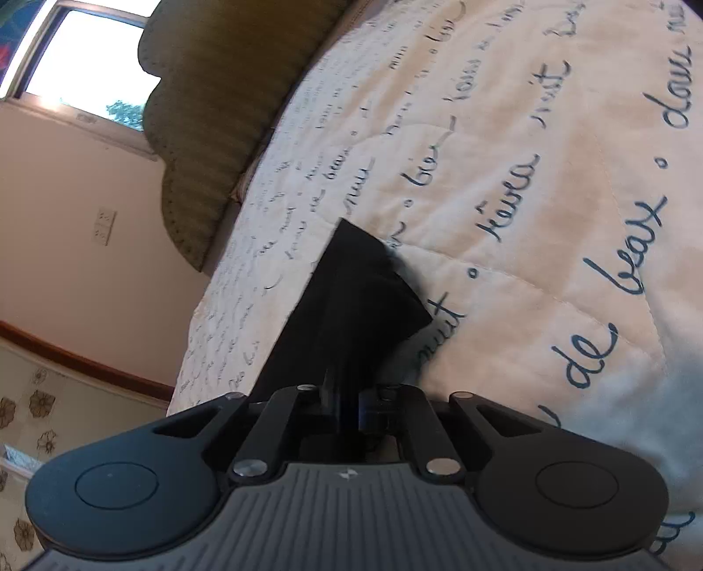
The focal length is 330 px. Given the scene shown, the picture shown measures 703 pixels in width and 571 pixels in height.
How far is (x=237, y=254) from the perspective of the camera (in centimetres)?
50.2

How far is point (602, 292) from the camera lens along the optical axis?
3.14 inches

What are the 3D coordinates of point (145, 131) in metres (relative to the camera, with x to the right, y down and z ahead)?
(-0.832, -0.673, 1.016)

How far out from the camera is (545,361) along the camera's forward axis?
0.09 meters

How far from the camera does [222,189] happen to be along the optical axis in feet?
4.09

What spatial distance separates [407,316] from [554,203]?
72 mm

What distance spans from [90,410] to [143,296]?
63.3cm

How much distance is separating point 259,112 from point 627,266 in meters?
1.40

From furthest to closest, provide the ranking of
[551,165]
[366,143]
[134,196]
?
[134,196] → [366,143] → [551,165]

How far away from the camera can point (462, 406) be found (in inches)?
3.10

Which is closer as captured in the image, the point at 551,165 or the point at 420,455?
the point at 420,455

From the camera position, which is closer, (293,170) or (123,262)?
(293,170)

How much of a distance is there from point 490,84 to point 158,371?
72.37 inches

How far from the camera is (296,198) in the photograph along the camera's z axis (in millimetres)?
324

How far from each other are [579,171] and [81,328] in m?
1.87

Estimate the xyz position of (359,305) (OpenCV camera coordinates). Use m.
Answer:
(0.003, 0.003, 0.127)

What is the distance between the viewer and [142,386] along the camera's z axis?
146.4 cm

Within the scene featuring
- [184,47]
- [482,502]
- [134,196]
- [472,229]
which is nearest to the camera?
[482,502]

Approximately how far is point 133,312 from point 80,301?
1.006 feet

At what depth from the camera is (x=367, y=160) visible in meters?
0.22

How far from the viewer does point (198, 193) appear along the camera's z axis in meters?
1.22

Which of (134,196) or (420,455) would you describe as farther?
(134,196)

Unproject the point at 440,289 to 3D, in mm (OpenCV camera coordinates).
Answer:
(38, -3, 135)
